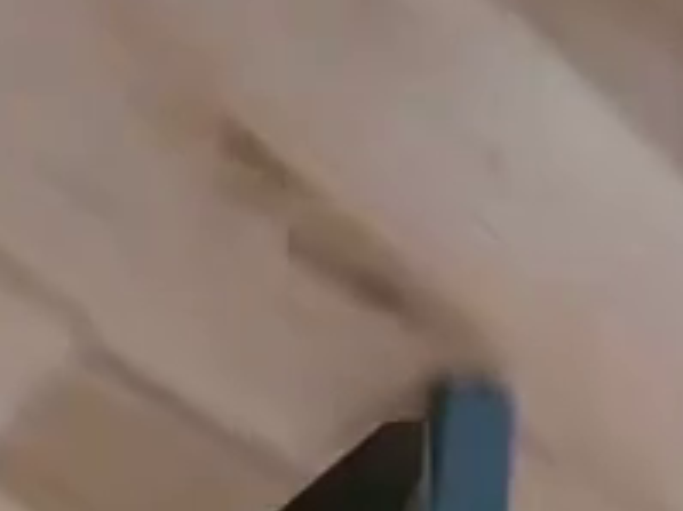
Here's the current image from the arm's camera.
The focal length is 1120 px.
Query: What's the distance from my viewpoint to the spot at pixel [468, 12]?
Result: About 18.2 cm.
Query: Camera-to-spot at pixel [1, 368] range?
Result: Maybe 21.2 cm.
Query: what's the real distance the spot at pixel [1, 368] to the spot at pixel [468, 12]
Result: Around 10.7 cm.
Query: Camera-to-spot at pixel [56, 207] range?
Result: Somewhere near 19.9 cm.
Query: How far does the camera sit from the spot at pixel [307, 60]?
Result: 18.7 cm.
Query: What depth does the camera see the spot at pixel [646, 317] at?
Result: It's 20.1 cm away.
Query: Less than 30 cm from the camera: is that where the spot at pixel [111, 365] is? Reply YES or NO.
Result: YES.
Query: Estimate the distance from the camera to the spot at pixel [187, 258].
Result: I'd estimate 20.1 cm.
